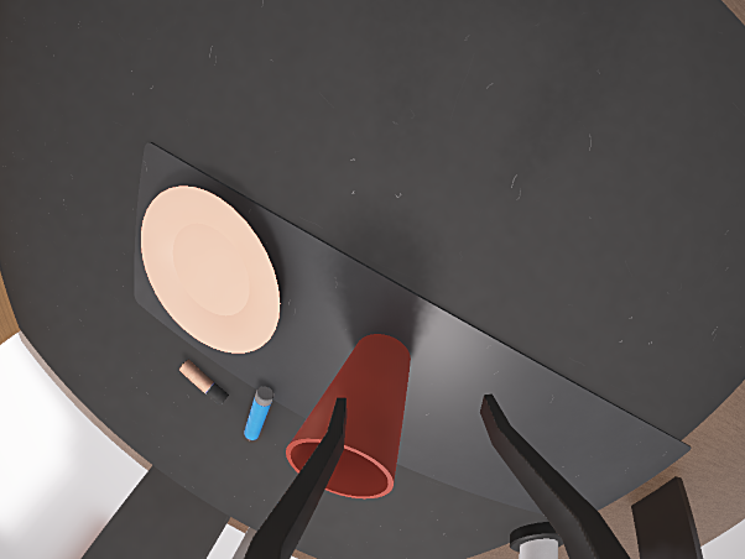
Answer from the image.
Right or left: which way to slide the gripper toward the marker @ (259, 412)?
The answer is left.
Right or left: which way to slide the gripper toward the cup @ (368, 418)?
For the cup @ (368, 418), it's left.
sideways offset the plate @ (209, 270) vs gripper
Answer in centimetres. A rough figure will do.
About 16 centimetres to the left, I think.
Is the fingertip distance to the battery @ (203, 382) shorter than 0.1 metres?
No
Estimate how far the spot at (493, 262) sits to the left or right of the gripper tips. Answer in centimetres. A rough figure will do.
6 centimetres to the right to line up with the spot at (493, 262).
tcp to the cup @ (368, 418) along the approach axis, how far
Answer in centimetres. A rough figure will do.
Something like 3 centimetres.
